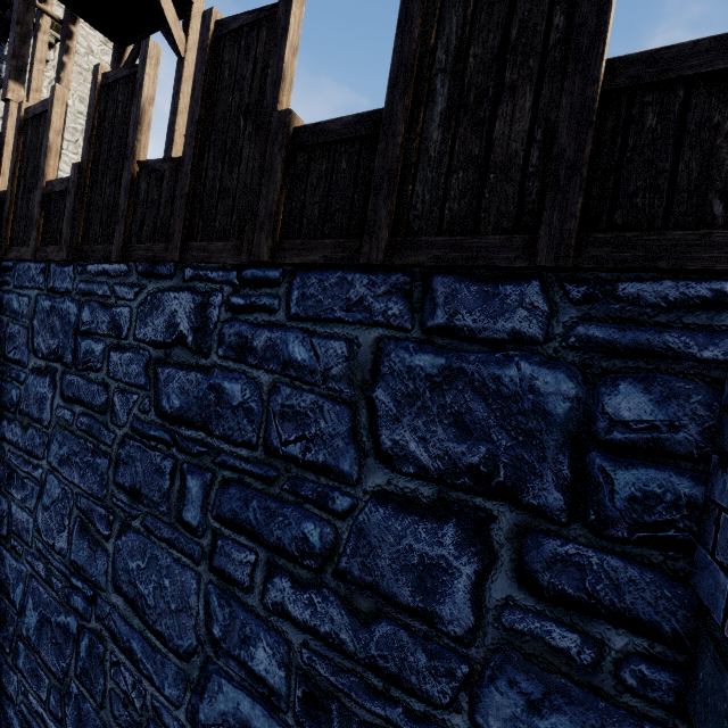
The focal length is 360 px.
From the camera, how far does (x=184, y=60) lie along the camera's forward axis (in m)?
7.92

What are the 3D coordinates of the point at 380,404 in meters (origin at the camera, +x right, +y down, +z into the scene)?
(0.10, 0.25, 2.28)

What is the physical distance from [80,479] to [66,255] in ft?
8.26

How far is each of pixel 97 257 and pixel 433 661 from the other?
15.7 ft

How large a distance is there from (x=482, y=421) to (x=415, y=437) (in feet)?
1.32

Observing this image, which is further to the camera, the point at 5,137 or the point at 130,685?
the point at 5,137

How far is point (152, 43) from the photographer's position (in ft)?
11.9

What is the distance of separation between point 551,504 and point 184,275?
10.8 feet

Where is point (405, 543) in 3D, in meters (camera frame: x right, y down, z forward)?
(0.25, 1.06, 2.15)

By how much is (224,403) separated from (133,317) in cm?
157

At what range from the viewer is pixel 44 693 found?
4.07 m

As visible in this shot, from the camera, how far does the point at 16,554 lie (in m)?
4.59

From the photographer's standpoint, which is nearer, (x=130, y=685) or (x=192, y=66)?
(x=130, y=685)

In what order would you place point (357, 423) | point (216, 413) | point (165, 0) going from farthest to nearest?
point (165, 0) → point (216, 413) → point (357, 423)

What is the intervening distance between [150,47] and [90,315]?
9.19ft

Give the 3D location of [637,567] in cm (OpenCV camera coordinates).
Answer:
(122, 91, 163)

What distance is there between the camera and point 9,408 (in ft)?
16.2

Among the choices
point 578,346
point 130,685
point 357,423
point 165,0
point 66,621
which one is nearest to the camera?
point 578,346

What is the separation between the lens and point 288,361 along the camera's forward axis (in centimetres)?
265

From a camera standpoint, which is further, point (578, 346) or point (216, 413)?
point (216, 413)

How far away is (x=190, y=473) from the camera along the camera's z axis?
3098 millimetres

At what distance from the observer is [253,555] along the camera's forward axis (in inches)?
107

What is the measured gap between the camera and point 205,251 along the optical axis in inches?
121
